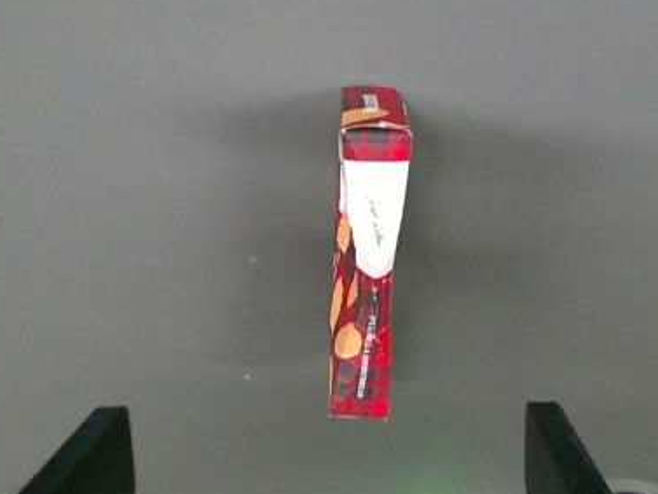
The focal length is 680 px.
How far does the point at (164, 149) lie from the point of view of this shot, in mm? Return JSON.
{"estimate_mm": 505}

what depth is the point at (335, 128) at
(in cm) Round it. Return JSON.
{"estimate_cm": 49}

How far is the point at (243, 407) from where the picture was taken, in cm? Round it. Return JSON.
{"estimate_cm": 61}

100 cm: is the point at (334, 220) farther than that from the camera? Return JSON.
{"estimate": false}

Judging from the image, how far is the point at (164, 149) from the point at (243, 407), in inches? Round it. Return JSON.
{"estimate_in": 9}

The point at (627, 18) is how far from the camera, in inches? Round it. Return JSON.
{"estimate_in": 17}

